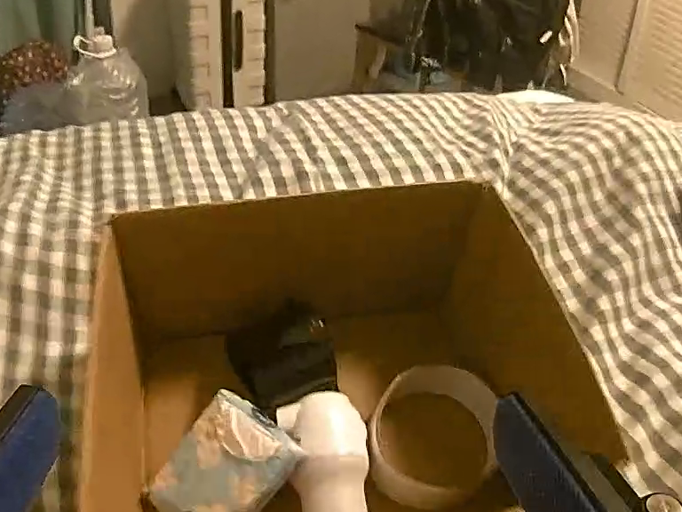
If the robot visits the white bottle at <337, 478> first and then the pale blue tissue pack, which way does it travel between them, right or left? left
After turning this image a quarter turn counterclockwise, is the pale blue tissue pack above or below the white bottle at <337, 478>? below
